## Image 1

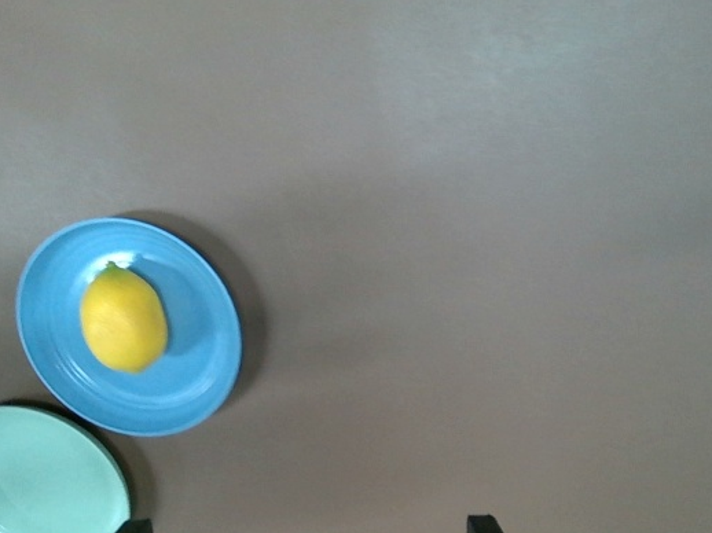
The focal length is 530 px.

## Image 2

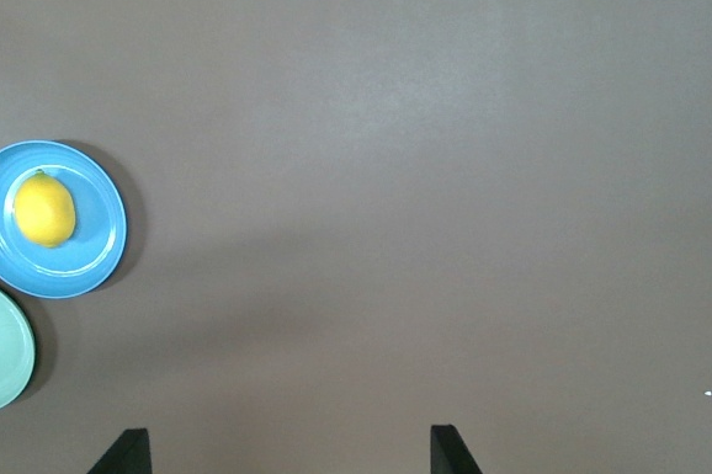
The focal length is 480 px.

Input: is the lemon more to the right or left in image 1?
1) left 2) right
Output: 1) left
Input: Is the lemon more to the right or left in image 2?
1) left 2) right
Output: 1) left
